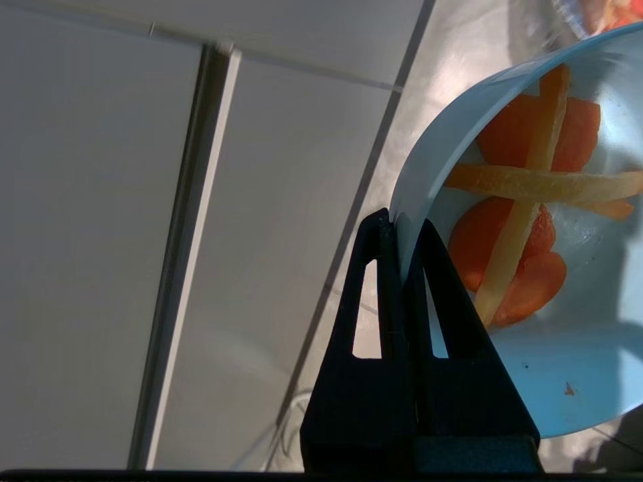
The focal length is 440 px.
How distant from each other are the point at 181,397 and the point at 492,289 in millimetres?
355

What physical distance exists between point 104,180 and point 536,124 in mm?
203

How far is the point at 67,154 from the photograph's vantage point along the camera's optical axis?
20.6 cm

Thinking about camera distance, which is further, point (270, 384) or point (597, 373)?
point (270, 384)

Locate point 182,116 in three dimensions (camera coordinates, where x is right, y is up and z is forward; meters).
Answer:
(-0.078, 0.070, 0.254)

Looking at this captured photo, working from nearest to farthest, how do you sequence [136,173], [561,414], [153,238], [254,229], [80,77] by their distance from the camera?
[561,414] → [80,77] → [136,173] → [153,238] → [254,229]

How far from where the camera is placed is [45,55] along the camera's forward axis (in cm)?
17.7

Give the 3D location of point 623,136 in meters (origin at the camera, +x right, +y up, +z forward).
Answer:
(0.118, 0.041, 0.159)

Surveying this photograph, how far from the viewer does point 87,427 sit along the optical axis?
331 millimetres

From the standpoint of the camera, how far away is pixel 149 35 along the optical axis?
21.2cm

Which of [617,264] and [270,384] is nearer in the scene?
[617,264]

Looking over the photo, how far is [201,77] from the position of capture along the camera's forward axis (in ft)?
0.828

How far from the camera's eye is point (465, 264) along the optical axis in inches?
6.50

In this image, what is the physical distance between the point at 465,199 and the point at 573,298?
0.076 meters

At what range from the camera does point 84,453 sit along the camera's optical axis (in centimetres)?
33.0

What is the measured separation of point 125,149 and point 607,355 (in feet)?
0.812

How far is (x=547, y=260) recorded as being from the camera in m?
0.174

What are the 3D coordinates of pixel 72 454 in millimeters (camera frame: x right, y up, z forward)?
(-177, -153, 322)

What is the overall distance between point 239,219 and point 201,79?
0.454 feet

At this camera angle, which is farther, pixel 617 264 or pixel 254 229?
pixel 254 229

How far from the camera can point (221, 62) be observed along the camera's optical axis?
261mm

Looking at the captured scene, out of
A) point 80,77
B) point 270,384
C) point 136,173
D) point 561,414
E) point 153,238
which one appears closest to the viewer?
point 561,414

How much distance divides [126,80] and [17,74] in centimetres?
4.7
